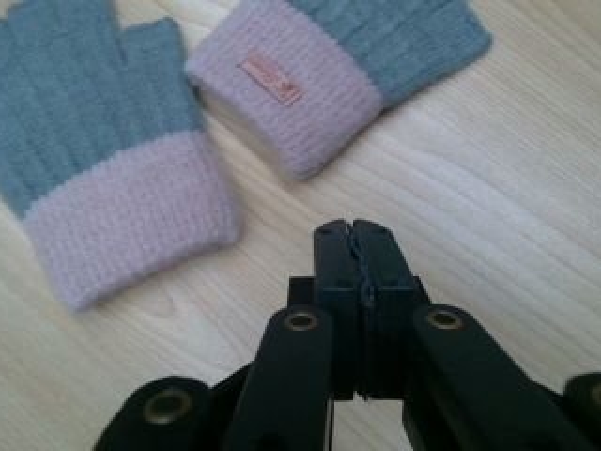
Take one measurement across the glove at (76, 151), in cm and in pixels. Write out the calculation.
Actual span ≈ 9.5 cm
Opposite edges: (2, 197), (186, 84)
Span in the image = sqrt((186 - 2)^2 + (197 - 84)^2) = 216 px
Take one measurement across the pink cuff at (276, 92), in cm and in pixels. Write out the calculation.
Actual span ≈ 5.8 cm
Opposite edges: (246, 123), (330, 37)
Span in the image = sqrt((330 - 246)^2 + (123 - 37)^2) = 120 px
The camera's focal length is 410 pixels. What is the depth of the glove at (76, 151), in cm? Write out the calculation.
Distance from the camera = focal length * actual span / span in the image = 410 * 9.5 / 216 = 18.0 cm
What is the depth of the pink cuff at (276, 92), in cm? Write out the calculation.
Distance from the camera = focal length * actual span / span in the image = 410 * 5.8 / 120 = 19.8 cm
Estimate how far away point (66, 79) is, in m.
0.187
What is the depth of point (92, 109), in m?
0.182
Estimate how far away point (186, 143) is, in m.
0.185
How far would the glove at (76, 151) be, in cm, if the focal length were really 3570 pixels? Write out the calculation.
Distance from the camera = focal length * actual span / span in the image = 3570 * 9.5 / 216 = 157.0 cm
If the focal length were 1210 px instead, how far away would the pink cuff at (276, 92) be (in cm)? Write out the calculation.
Distance from the camera = focal length * actual span / span in the image = 1210 * 5.8 / 120 = 58.5 cm
